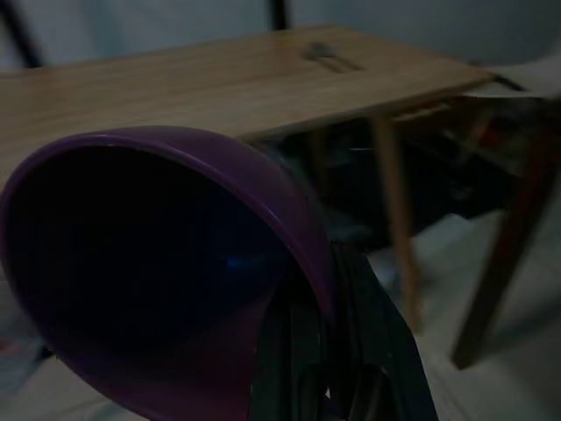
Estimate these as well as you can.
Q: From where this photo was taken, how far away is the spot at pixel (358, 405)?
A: Around 6.3 centimetres.
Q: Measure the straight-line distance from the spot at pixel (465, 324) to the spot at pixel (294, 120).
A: Looks like 63.1 centimetres.
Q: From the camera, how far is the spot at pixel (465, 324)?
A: 78.8 centimetres or so.
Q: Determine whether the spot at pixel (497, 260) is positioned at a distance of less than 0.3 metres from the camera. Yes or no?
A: no
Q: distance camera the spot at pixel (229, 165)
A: It's 6.9 centimetres away.
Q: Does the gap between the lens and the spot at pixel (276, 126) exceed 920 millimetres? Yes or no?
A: no
